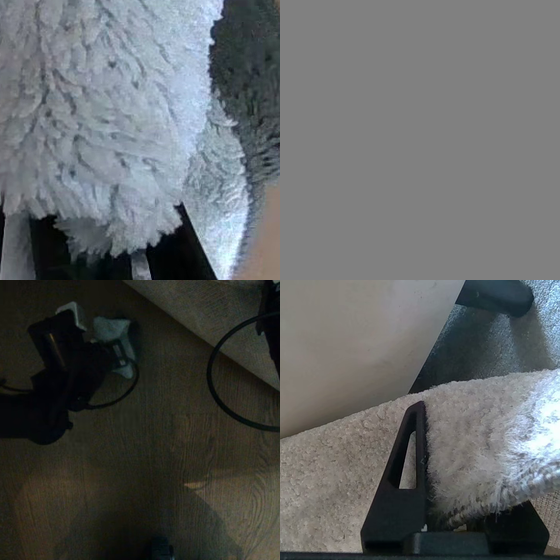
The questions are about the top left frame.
What's the z-distance of pixel (39,203) from the camera? Answer in inches. Tell me briefly.
The camera is 3.8 inches from pixel (39,203).
how far away is pixel (166,191) from the camera in this shot
Answer in inches. Tell me briefly.
Looks like 3.9 inches.
How much distance separates the camera from pixel (116,242)? Answer in inches. Tell me briefly.
Roughly 3.8 inches.
distance from camera to pixel (143,208)? Answer in inches. Tell me briefly.
3.8 inches from the camera.
